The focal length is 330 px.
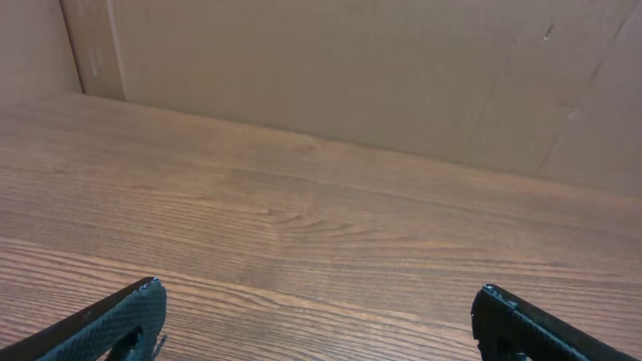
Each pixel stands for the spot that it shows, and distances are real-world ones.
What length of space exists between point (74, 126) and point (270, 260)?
425mm

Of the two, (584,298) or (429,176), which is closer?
(584,298)

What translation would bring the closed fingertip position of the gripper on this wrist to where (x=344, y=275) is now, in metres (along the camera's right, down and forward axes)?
(0.024, 0.062, 0.236)

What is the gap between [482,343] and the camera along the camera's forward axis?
0.09m

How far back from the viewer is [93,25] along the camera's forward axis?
580 mm

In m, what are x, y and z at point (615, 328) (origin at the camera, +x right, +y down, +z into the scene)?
(0.295, 0.148, 0.325)

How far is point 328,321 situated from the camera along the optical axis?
282 millimetres

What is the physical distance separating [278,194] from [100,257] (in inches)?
8.26

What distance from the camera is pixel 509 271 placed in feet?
1.23

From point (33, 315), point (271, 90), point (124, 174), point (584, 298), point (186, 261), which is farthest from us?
point (271, 90)

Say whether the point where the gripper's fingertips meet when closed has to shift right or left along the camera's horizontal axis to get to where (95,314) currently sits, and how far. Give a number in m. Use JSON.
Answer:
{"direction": "left", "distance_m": 0.047}

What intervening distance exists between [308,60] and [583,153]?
526 mm

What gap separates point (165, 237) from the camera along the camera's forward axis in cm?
33.8

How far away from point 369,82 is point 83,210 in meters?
0.46

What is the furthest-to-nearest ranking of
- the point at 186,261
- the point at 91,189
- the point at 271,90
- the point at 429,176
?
the point at 271,90 > the point at 429,176 > the point at 91,189 > the point at 186,261

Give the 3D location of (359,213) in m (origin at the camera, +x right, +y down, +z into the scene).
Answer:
(0.049, 0.042, 0.430)

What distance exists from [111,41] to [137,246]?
46.5 cm

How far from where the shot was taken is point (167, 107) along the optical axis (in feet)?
2.10

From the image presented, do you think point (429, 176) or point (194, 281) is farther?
point (429, 176)

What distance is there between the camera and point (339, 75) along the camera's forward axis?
1.867 ft

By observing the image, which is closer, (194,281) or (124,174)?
(194,281)

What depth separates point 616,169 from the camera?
0.60 m

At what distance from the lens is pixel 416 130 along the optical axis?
1.976ft

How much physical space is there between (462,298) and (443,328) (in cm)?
5.0

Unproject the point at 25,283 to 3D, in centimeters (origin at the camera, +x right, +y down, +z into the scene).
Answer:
(-24.7, 8.5, 26.8)

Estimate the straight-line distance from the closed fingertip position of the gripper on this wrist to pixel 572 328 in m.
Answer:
0.06

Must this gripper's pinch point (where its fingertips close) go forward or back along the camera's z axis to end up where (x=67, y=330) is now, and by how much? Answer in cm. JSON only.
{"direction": "back", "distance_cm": 3.3}
